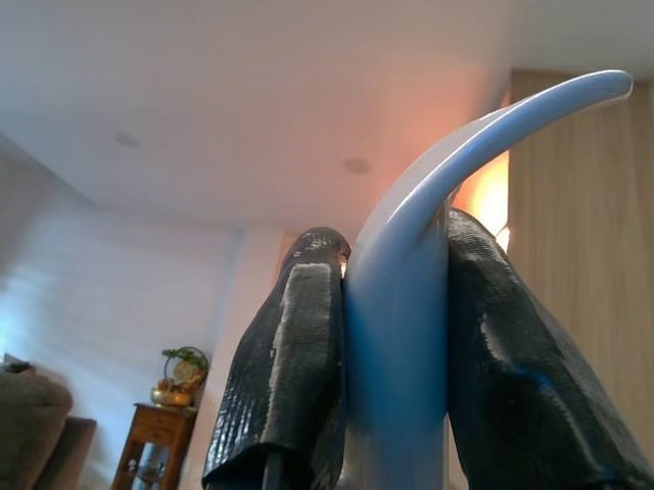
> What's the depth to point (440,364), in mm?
It's roughly 71 mm from the lens.
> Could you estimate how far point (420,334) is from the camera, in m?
Depth: 0.069 m.
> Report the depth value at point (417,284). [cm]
Approximately 6.8 cm.
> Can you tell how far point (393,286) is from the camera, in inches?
2.7 in or so.
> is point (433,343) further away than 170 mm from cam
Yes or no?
No.
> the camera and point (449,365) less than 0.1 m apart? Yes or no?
Yes.
